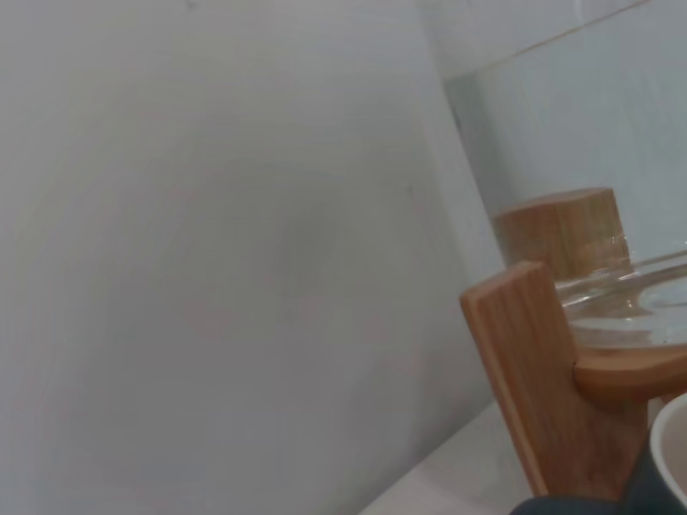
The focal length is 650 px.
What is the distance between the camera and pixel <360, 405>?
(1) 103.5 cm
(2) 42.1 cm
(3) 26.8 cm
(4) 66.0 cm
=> 2
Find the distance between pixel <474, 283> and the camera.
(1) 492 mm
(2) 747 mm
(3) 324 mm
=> 1
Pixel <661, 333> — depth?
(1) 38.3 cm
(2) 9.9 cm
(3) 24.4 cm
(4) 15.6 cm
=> 3
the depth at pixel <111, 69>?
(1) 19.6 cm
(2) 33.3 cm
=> 2
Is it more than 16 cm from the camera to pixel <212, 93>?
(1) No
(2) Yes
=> 2
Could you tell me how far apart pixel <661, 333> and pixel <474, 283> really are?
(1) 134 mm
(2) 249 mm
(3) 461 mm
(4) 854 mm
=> 2
